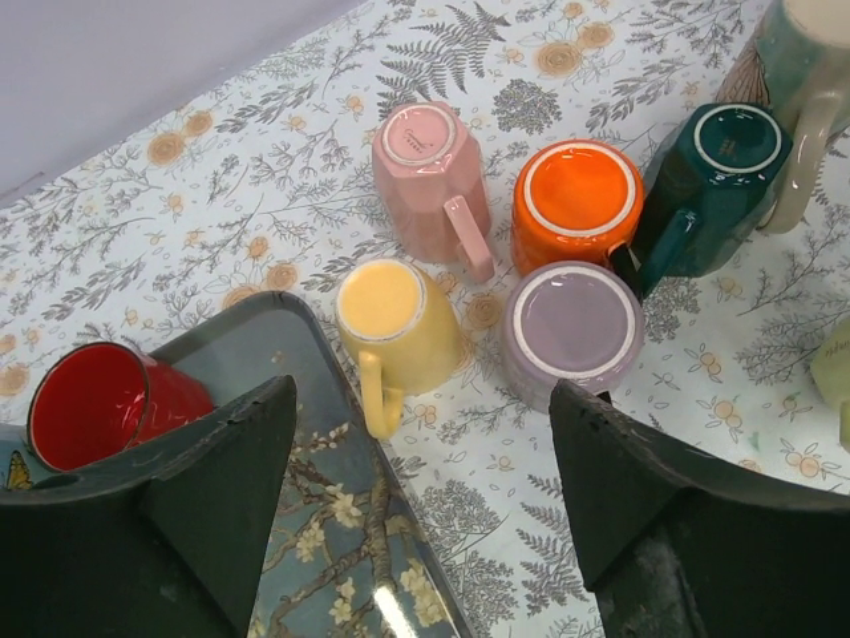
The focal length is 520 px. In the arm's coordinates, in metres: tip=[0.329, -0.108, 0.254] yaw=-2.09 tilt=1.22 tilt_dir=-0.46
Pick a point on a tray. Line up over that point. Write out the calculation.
Tray: at (331, 532)
Spot straight below the gripper: (478, 464)
Error right in the picture ≈ -0.106 m
Error up in the picture ≈ -0.047 m
Picture right, in the arm's axes = (cos(yaw), sin(yaw)) = (cos(-2.09), sin(-2.09)) = (-0.496, -0.868)
Picture up, in the arm's axes = (-sin(yaw), cos(yaw)) = (0.868, -0.496)
Move = error right · picture right + error up · picture up = -0.106 · (-0.496, -0.868) + (-0.047) · (0.868, -0.496) = (0.012, 0.115) m
New position = tip + move = (0.329, -0.108) + (0.012, 0.115) = (0.341, 0.007) m
Length of the move = √(0.012² + 0.115²) = 0.116 m
Lined up to begin with (within 0.02 m)? 0.116 ≥ 0.02, so no
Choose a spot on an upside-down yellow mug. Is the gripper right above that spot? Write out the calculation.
Upside-down yellow mug: at (391, 311)
Spot straight below the gripper: (478, 464)
Error right in the picture ≈ -0.042 m
Error up in the picture ≈ 0.080 m
Picture right, in the arm's axes = (cos(yaw), sin(yaw)) = (cos(-2.09), sin(-2.09)) = (-0.496, -0.868)
Picture up, in the arm's axes = (-sin(yaw), cos(yaw)) = (0.868, -0.496)
Move = error right · picture right + error up · picture up = -0.042 · (-0.496, -0.868) + 0.080 · (0.868, -0.496) = (0.090, -0.003) m
New position = tip + move = (0.329, -0.108) + (0.090, -0.003) = (0.419, -0.111) m
Length of the move = √(0.090² + (-0.003)²) = 0.090 m
Lined up (within 0.02 m)? 0.090 ≥ 0.02, so no
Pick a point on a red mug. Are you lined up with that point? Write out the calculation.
Red mug: at (94, 404)
Spot straight below the gripper: (478, 464)
Error right in the picture ≈ -0.284 m
Error up in the picture ≈ 0.041 m
Picture right, in the arm's axes = (cos(yaw), sin(yaw)) = (cos(-2.09), sin(-2.09)) = (-0.496, -0.868)
Picture up, in the arm's axes = (-sin(yaw), cos(yaw)) = (0.868, -0.496)
Move = error right · picture right + error up · picture up = -0.284 · (-0.496, -0.868) + 0.041 · (0.868, -0.496) = (0.176, 0.226) m
New position = tip + move = (0.329, -0.108) + (0.176, 0.226) = (0.505, 0.118) m
Length of the move = √(0.176² + 0.226²) = 0.286 m
Lined up (within 0.02 m)? 0.286 ≥ 0.02, so no
